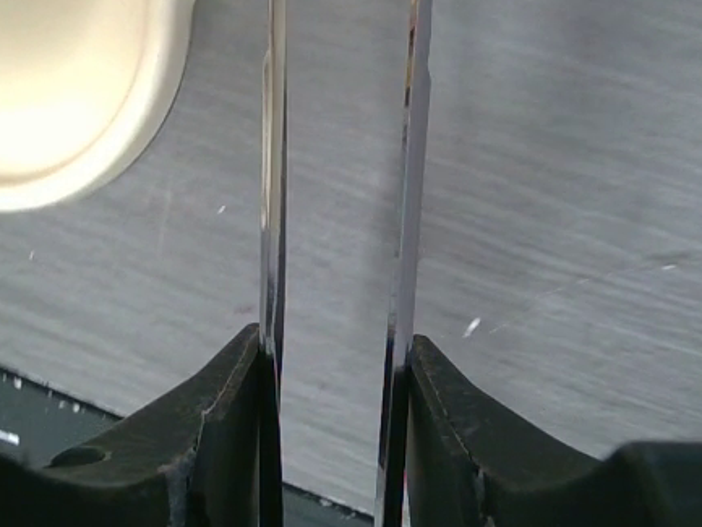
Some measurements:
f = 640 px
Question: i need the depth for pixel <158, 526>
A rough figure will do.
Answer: About 6 centimeters

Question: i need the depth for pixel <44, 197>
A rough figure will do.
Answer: About 26 centimeters

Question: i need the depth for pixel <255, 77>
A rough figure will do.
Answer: About 25 centimeters

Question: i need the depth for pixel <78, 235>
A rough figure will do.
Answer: About 27 centimeters

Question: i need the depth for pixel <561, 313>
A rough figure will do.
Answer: About 24 centimeters

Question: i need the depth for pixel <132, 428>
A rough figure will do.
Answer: About 9 centimeters

